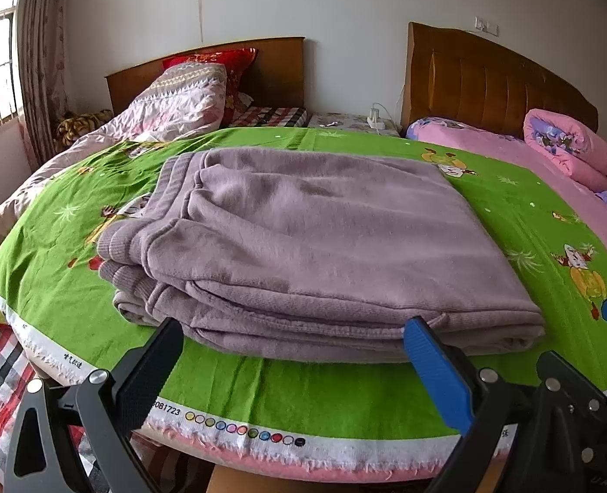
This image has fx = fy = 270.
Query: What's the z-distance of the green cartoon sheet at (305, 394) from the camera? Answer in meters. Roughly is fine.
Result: 0.14 m
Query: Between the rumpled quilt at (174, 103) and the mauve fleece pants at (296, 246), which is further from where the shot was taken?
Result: the rumpled quilt
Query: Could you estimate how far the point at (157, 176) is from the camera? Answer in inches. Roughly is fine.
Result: 14 in
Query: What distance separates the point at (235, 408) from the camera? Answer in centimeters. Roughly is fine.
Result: 13 cm
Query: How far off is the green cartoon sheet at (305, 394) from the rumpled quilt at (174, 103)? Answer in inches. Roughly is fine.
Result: 54 in
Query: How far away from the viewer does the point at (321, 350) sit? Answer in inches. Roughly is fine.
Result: 5 in
